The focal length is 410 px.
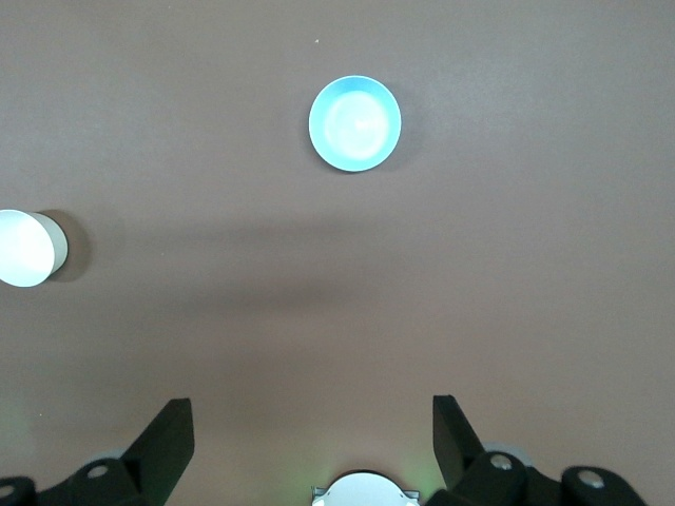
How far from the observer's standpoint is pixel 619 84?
52.5 centimetres

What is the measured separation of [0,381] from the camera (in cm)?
71.6

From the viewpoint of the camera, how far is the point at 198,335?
26.01 inches

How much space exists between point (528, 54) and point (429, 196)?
0.725ft

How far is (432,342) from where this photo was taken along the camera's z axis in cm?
62.8

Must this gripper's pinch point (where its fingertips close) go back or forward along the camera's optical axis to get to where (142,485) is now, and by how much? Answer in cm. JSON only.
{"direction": "back", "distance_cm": 5.1}

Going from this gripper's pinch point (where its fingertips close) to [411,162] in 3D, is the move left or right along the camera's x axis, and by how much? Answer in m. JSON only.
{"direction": "right", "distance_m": 0.111}

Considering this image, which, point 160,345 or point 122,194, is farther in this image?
point 160,345

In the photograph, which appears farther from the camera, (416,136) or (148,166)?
(148,166)

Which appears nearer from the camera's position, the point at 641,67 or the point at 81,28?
the point at 641,67

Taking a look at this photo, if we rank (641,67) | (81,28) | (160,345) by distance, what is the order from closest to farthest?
(641,67)
(81,28)
(160,345)

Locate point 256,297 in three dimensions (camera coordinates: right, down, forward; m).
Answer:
(-0.130, 0.067, 0.638)

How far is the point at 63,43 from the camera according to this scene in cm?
57.8

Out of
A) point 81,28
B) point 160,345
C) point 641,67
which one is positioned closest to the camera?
point 641,67

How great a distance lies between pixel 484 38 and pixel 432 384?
50.3 centimetres

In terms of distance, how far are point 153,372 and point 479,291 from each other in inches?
21.54

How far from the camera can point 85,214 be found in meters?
0.633

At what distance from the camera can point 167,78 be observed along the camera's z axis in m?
0.576

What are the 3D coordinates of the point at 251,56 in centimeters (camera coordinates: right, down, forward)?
(-12.2, -27.4, 55.9)

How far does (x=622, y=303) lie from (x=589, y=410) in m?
0.179

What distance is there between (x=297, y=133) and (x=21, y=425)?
0.725 metres

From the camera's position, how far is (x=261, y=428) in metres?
0.690

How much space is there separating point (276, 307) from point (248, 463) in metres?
0.298

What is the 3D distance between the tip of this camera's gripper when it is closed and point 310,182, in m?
0.459

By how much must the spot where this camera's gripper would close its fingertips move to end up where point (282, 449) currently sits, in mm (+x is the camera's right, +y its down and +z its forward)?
(-89, 275, 532)

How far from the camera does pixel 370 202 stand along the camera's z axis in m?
0.590

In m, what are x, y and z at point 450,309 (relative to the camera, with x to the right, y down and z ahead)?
(0.167, 0.082, 0.614)
